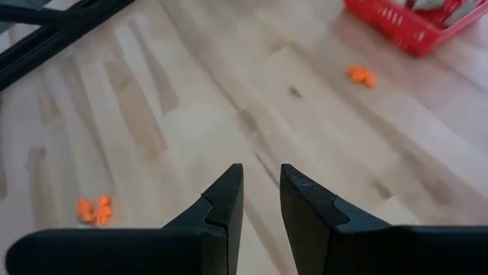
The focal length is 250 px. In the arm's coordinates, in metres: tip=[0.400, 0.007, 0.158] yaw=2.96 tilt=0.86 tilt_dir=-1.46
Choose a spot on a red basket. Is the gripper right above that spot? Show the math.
Red basket: pixel (414, 29)
Spot straight below the gripper: (303, 222)
Gap right in the picture ≈ 0.133 m
Gap up in the picture ≈ 0.178 m
Picture right, in the arm's axes = (cos(yaw), sin(yaw)) = (cos(2.96), sin(2.96)) = (-0.984, 0.181)
Picture up, in the arm's axes = (-sin(yaw), cos(yaw)) = (-0.181, -0.984)
Move = gap right * picture right + gap up * picture up = 0.133 * (-0.984, 0.181) + 0.178 * (-0.181, -0.984) = (-0.163, -0.151) m
Target = tip + move = (0.400, 0.007) + (-0.163, -0.151) = (0.237, -0.144) m
Length of the move = sqrt((-0.163)^2 + (-0.151)^2) = 0.222 m
Lined up (within 0.02 m)? 0.222 >= 0.02, so no
